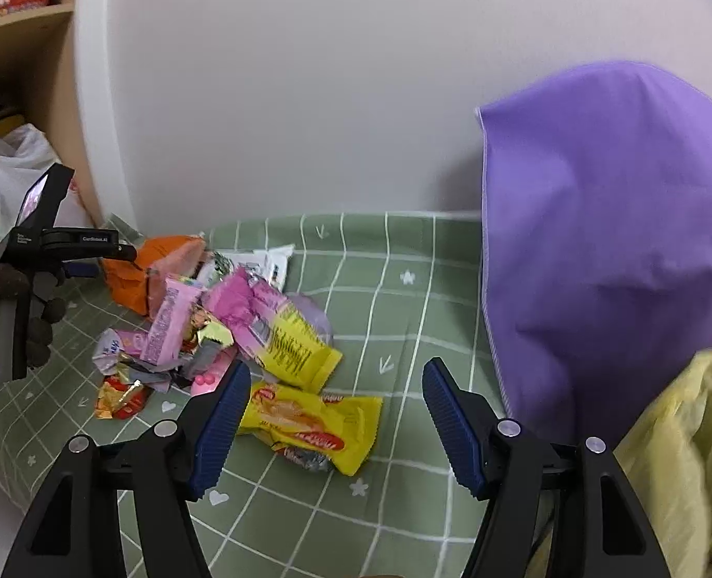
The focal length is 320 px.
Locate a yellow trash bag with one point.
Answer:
(688, 465)

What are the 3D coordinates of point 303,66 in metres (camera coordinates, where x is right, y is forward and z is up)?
(-0.050, 0.268, 0.228)

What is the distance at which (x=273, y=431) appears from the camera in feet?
0.680

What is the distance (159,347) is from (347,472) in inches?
7.36

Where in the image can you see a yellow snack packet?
(314, 423)

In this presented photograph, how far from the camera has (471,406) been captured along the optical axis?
8.9cm

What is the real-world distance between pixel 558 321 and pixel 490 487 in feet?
0.701

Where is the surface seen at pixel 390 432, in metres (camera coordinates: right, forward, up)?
(0.027, 0.223, -0.107)

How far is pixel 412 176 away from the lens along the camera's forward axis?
1.003ft

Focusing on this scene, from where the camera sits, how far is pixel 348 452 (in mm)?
192

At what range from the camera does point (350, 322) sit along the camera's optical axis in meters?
0.299

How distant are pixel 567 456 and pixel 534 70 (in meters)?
0.303

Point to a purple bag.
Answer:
(612,225)

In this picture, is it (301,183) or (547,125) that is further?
(301,183)

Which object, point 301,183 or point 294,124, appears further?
point 301,183

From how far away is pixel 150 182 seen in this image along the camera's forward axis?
403 mm

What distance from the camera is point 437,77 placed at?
9.61 inches

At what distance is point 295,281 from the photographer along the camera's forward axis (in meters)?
0.352

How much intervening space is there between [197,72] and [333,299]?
32.4cm

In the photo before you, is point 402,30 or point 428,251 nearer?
point 402,30
